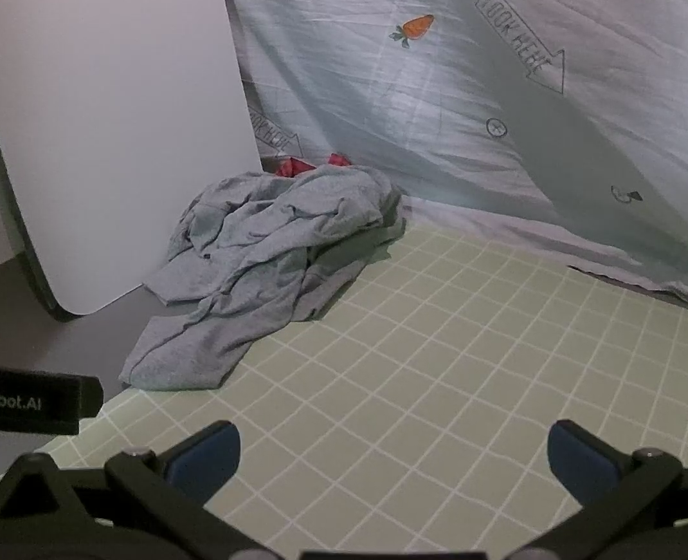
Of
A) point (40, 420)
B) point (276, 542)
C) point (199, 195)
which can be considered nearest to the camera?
point (40, 420)

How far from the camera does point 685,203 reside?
41.3 centimetres

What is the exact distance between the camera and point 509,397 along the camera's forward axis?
393mm

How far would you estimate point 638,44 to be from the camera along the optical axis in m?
0.38

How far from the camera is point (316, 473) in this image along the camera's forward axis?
0.35 meters

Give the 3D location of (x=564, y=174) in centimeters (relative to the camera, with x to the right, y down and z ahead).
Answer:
(26.9, -13.5, 54.0)

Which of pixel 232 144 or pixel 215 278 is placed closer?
pixel 215 278

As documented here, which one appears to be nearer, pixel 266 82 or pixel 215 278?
pixel 215 278

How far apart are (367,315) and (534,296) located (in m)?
0.19

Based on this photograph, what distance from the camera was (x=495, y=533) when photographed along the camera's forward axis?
0.28 m

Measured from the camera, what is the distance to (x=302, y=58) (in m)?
0.71

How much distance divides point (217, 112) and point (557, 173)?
0.51 meters

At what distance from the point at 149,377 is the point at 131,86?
40.9 centimetres

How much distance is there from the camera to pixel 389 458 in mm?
355

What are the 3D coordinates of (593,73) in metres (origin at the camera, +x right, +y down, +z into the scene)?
(0.259, -0.227, 0.429)

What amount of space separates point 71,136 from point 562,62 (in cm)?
61.1

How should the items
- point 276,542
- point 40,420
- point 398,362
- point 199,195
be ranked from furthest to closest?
1. point 199,195
2. point 398,362
3. point 276,542
4. point 40,420

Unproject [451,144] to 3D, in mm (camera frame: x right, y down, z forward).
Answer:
(147, -191, 643)

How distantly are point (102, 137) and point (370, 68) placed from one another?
39.2 centimetres

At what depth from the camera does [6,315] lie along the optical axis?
58.3cm

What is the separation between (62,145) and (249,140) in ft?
1.01

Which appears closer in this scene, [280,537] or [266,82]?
[280,537]

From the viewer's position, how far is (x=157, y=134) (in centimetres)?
63.8
